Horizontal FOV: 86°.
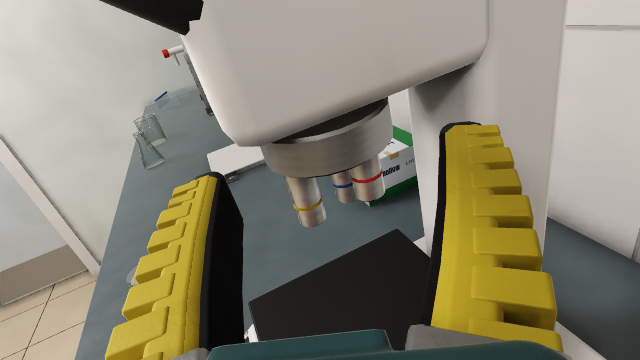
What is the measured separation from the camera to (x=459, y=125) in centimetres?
12.3

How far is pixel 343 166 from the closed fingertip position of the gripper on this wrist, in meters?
0.013

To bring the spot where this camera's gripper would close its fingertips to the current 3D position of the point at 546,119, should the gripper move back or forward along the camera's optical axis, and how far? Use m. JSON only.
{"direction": "forward", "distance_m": 0.045}

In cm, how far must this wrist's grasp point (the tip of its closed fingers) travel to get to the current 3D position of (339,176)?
6.5

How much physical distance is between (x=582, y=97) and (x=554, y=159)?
8.7 cm

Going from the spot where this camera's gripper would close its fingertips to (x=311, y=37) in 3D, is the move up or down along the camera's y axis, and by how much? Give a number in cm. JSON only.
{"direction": "up", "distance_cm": 5.2}

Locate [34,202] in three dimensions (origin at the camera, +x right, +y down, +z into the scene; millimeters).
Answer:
(-1501, 118, 1810)

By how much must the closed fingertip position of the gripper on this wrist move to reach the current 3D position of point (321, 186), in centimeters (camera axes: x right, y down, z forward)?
(-0.2, 1.2, 53.6)

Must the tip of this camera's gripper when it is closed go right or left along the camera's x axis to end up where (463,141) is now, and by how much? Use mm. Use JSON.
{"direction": "right", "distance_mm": 42}

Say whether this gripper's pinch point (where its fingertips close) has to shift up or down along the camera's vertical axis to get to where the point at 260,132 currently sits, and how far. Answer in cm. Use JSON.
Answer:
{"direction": "up", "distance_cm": 1.9}

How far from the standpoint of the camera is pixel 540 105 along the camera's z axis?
0.588ft

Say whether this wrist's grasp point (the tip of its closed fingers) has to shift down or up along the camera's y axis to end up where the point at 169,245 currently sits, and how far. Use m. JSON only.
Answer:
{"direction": "down", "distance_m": 0.019}

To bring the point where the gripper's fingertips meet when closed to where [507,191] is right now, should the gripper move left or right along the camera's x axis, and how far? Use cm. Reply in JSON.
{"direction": "right", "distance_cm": 4.3}

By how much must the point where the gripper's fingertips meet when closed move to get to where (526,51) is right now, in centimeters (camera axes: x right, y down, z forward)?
(9.2, -6.1, 2.1)

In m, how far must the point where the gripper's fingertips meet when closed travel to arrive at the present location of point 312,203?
0.044

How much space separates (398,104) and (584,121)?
37.2cm

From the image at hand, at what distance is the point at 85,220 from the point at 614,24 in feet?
7.621

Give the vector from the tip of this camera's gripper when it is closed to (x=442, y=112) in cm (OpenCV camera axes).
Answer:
(6.3, -3.9, 5.2)

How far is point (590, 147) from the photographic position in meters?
0.375

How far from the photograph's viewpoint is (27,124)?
168.4 cm
